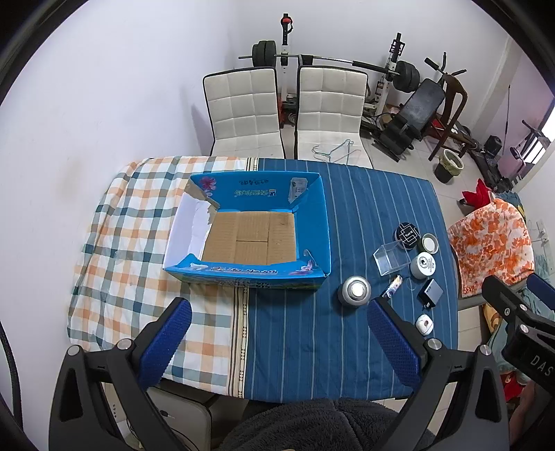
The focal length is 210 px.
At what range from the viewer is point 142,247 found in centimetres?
52.0

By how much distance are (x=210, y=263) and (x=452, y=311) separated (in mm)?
664

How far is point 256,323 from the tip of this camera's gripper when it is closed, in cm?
34.9

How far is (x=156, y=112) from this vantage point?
0.720 meters

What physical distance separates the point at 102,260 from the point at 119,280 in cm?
10.3

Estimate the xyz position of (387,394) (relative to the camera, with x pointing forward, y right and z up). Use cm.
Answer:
(34.4, 25.4, -37.1)

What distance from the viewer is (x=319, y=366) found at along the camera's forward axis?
392 millimetres

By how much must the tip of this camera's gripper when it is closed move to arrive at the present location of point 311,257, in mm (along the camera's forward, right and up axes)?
(312, 69, -10)

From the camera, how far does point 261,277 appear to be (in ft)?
1.236

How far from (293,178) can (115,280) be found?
57.3 centimetres

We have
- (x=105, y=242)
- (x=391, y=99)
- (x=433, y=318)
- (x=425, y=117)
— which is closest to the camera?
(x=433, y=318)

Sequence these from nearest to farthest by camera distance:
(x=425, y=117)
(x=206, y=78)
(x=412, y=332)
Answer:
(x=412, y=332) < (x=206, y=78) < (x=425, y=117)

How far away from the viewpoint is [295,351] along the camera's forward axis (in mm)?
410

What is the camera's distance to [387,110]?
1.648m

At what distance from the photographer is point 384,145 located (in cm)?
160.1

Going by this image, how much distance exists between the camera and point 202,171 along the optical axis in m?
0.630

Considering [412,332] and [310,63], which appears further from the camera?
[310,63]

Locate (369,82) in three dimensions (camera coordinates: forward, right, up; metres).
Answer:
(1.584, 0.910, 1.543)

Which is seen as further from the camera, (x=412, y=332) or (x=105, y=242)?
(x=105, y=242)

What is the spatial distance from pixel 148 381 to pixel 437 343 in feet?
0.424

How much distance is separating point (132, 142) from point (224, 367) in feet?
2.746

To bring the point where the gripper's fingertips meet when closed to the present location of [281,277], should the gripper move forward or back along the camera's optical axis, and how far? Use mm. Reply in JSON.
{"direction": "forward", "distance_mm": 248}

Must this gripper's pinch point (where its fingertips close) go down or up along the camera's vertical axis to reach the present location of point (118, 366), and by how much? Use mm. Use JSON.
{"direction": "down", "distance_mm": 17}

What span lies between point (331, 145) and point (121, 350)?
3.984 feet

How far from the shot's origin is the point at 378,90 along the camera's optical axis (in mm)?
1550

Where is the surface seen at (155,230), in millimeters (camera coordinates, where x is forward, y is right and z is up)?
(543, -356, 16)
